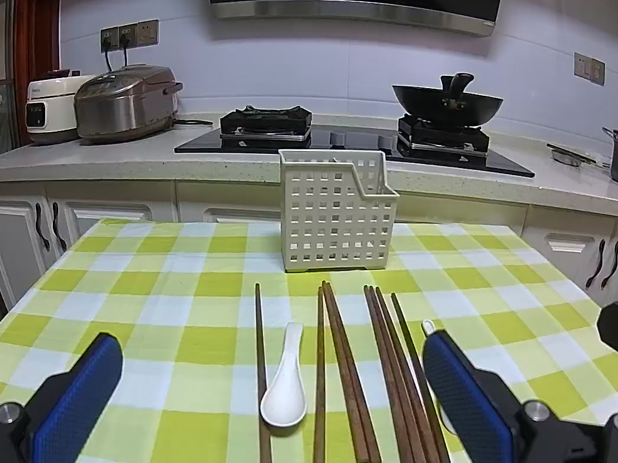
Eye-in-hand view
Which side of the wok at (447,101) is the white perforated basket at (335,211) on in the image, left or right?
[A] left
[B] right
A
So the gripper opens to 0.07 m. Is the white perforated basket at (335,211) too wide for it?
[A] No
[B] Yes
B
Does sliding the wok at (447,101) across to the white perforated basket at (335,211) bring it closer to the camera or take it farther from the camera?
[A] closer
[B] farther
A
Select down or up: on screen, which way is the white perforated basket at (335,211) from the wok at (447,101)?
[A] up
[B] down
B
